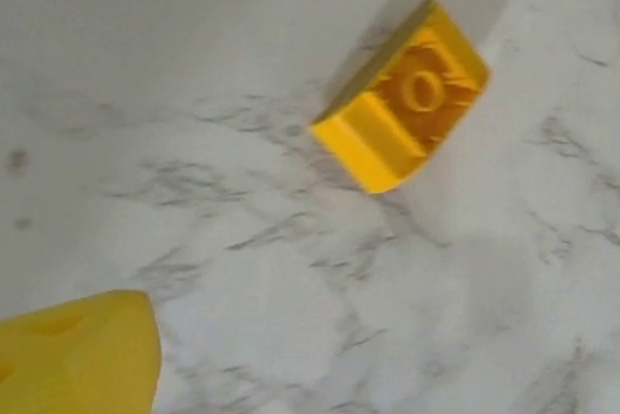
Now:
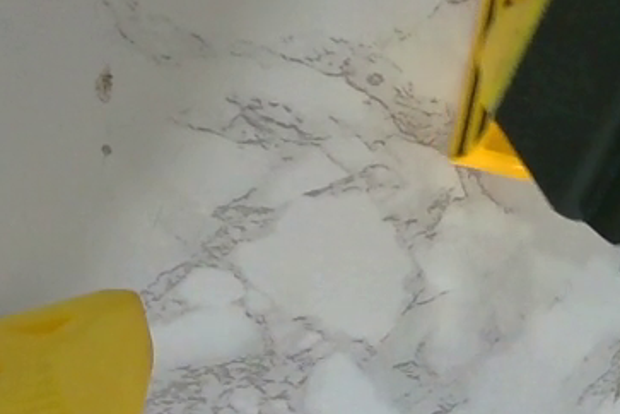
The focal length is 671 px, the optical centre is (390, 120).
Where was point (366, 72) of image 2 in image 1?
[283, 125]
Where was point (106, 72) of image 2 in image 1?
[18, 150]
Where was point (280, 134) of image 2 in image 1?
[198, 193]
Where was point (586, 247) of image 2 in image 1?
[529, 272]
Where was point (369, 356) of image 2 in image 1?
[307, 400]
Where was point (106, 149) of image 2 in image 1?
[22, 223]
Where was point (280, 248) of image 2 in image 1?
[207, 303]
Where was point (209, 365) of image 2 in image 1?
out of view
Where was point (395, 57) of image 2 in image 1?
[312, 107]
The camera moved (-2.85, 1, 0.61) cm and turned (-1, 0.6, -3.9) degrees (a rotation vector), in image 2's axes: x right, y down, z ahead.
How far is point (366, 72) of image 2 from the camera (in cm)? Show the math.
In image 1: (283, 125)
Lens distortion: small
Without the rotation = (283, 125) rotated by (1, -0.6, 3.9) degrees = (276, 106)
Parallax in x = 276 - 366 = -90 px
Pixels from centre = 276 - 390 = -114 px
Depth = (focal length × move right - pixels from centre × move ahead) / parallax = (671 × (-2.85) - (-114) × 0.61) / (-90) = (-1912.35 - (-69.54)) / (-90) = -1842.81 / (-90) = 20.5 cm
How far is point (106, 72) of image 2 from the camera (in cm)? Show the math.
In image 1: (18, 150)
Lens distortion: small
Without the rotation = (18, 150) rotated by (1, -0.6, 3.9) degrees = (8, 113)
Parallax in x = 8 - 106 = -98 px
Pixels from centre = 8 - 390 = -382 px
Depth = (focal length × move right - pixels from centre × move ahead) / parallax = (671 × (-2.85) - (-382) × 0.61) / (-98) = (-1912.35 - (-233.02)) / (-98) = -1679.33 / (-98) = 17.1 cm
